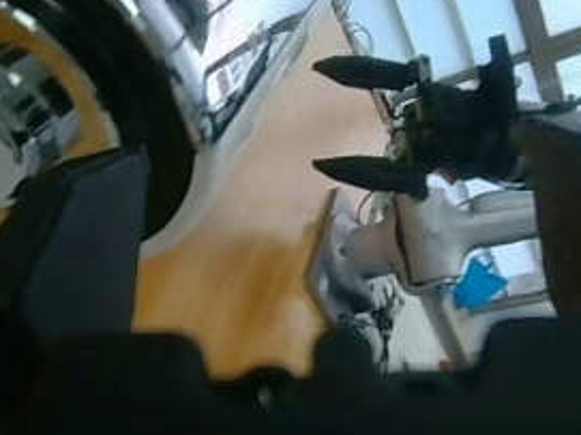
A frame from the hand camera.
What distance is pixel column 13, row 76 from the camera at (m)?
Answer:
Looks like 0.144 meters.
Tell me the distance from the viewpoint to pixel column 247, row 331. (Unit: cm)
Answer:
I'd say 55.7 centimeters.
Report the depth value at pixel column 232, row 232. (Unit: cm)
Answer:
About 57.1 centimeters.
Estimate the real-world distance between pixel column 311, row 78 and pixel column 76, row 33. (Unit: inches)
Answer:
About 29.1 inches apart.
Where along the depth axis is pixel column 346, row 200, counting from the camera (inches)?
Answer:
31.9 inches from the camera.
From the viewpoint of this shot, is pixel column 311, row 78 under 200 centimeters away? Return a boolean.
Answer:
true
